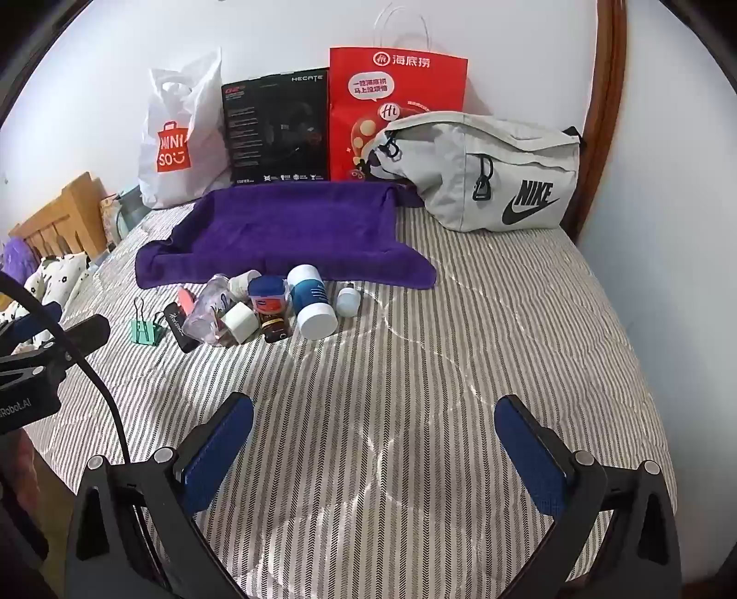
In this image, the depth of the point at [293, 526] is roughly 15.3 centimeters.
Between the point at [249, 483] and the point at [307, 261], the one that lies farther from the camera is the point at [307, 261].
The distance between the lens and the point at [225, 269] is 30.5 centimeters.
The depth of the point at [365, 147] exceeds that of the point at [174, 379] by 21.1 centimeters.
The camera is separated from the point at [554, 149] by 36.1 centimeters.
